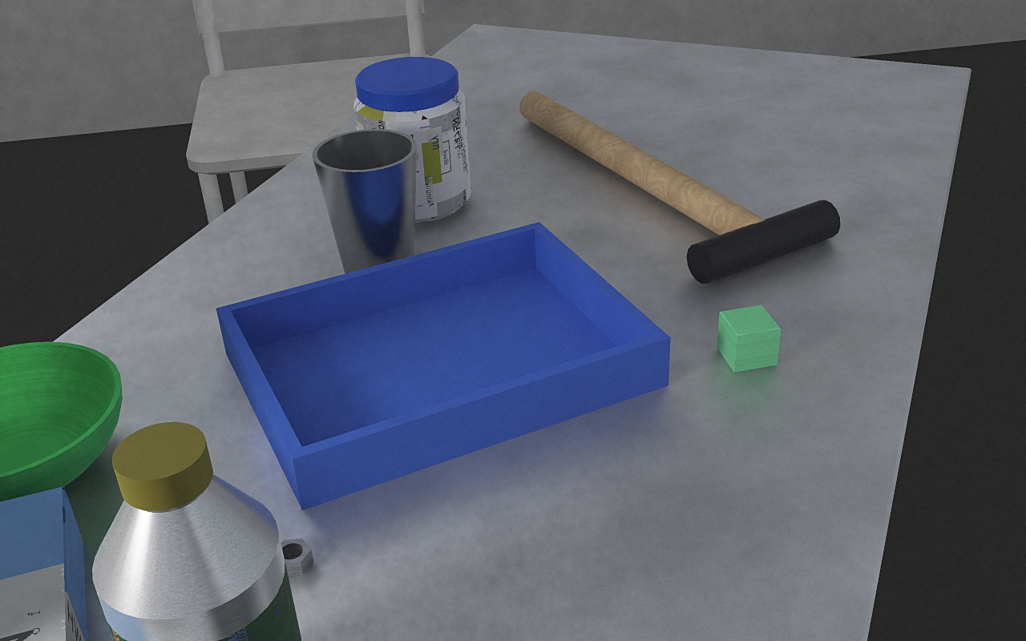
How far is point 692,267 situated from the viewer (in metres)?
0.725

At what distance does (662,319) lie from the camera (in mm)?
689

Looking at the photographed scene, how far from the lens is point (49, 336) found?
2.204 meters

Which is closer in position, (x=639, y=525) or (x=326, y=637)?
(x=326, y=637)

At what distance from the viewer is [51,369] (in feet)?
2.039

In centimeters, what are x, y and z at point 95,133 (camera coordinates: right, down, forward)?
(-115.9, -52.0, 308.1)

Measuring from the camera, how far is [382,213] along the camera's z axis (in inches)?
27.60

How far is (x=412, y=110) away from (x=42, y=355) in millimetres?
292

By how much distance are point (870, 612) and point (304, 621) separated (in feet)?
0.817

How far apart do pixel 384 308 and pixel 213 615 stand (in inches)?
13.93

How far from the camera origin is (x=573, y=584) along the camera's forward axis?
0.505 m

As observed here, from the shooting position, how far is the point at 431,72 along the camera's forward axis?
0.785 meters

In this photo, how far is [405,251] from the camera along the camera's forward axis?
0.730 meters

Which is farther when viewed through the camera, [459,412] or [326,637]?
[459,412]

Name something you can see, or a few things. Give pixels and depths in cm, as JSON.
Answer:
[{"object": "nut", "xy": [300, 562], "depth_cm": 51.3}, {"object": "hammer", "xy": [691, 198], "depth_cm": 78.1}]

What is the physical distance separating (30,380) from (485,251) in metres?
0.281

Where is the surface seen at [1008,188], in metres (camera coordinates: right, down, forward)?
(1.146, -0.305, 2.565)

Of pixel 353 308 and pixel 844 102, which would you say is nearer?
pixel 353 308
